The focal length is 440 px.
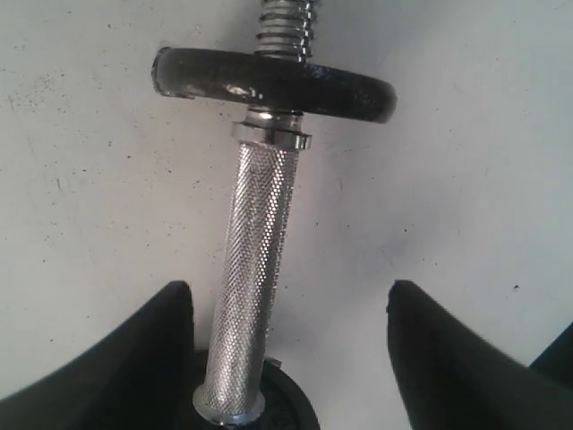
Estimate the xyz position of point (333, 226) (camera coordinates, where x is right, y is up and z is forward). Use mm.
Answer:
(28, -18, 255)

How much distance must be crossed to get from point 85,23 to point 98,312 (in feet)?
0.439

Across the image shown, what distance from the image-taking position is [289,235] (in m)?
0.246

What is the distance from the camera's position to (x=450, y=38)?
0.259m

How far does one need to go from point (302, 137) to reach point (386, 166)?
10.7cm

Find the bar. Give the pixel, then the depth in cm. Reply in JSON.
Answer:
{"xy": [255, 260], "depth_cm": 17.1}

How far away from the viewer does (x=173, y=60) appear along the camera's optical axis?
0.142 m

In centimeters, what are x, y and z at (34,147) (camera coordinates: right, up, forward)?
(-11.0, 2.1, 19.5)

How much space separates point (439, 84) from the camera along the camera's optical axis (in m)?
0.262

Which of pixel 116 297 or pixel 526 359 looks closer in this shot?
pixel 116 297

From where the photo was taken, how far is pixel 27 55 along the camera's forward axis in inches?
7.42

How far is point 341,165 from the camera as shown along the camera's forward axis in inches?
9.83

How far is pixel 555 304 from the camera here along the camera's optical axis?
329mm

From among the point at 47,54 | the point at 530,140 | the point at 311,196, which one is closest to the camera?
the point at 47,54

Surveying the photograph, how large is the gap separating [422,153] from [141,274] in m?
0.173

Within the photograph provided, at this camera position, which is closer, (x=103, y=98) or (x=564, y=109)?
(x=103, y=98)

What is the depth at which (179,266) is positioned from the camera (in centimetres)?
22.7

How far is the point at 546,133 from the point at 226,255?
240mm
